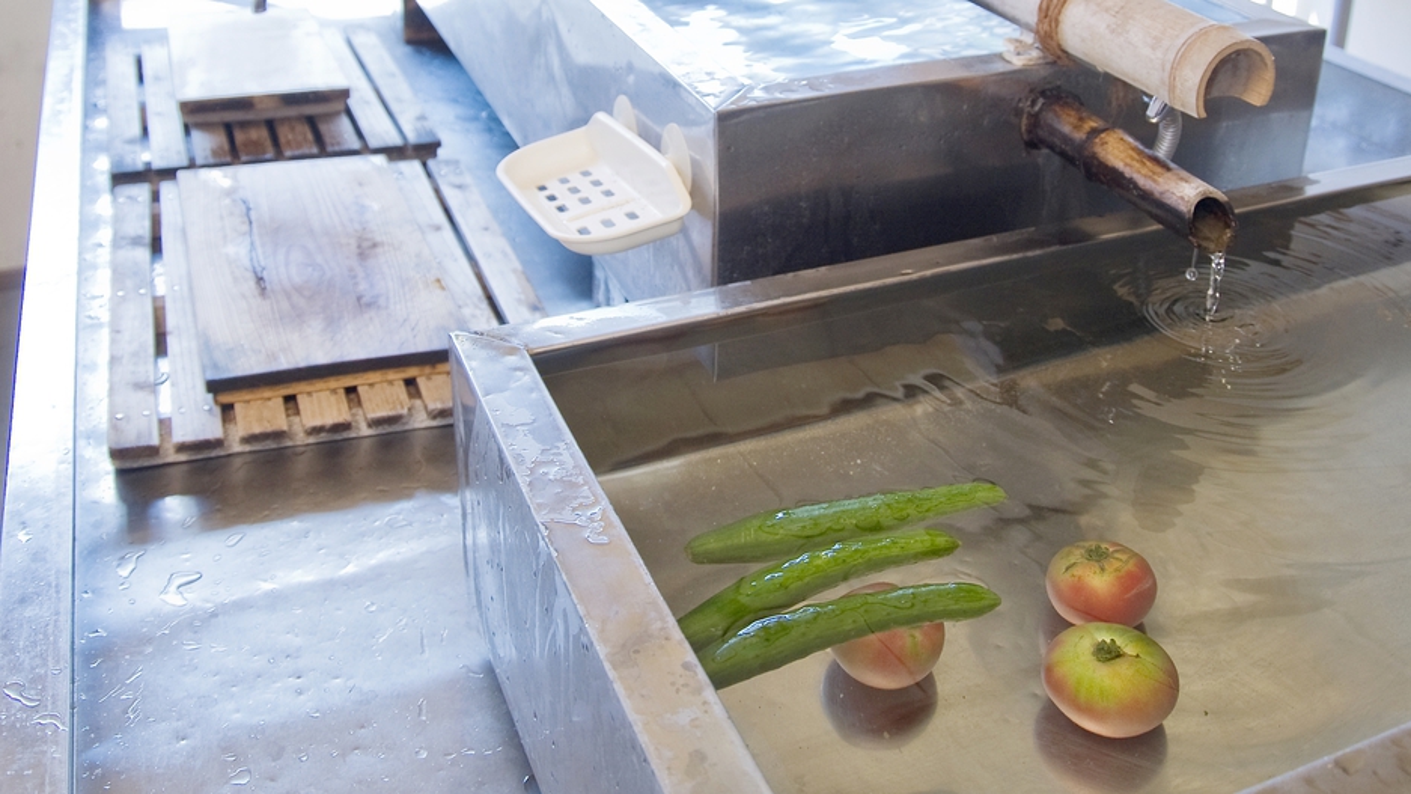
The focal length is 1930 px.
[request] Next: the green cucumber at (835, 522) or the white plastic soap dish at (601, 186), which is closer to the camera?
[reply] The green cucumber
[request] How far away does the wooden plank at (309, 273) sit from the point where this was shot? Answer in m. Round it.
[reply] Approx. 1.58m
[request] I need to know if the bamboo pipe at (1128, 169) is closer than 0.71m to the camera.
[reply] No
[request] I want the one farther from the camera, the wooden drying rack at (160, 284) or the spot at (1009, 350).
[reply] The wooden drying rack at (160, 284)
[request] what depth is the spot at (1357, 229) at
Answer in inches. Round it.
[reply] Approx. 58in
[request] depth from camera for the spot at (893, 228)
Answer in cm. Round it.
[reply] Approx. 149cm
